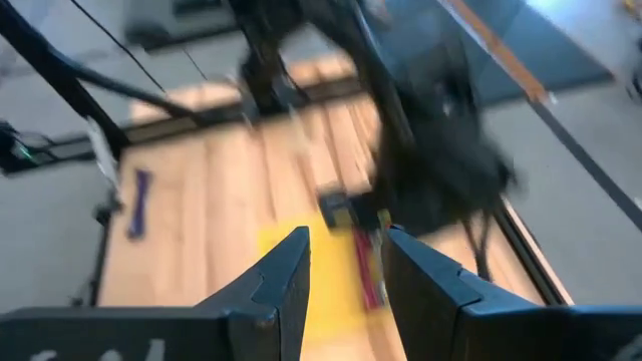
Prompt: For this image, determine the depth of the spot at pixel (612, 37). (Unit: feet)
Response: Roughly 7.2 feet

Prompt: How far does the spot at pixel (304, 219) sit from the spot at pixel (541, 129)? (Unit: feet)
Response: Roughly 5.9 feet

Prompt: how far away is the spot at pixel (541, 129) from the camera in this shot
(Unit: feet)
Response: Roughly 6.0 feet

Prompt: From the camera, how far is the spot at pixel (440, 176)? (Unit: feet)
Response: Roughly 0.9 feet

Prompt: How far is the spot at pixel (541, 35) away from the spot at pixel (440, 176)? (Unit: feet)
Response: Roughly 8.9 feet

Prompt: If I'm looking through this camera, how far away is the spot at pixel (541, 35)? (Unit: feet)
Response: Roughly 7.5 feet

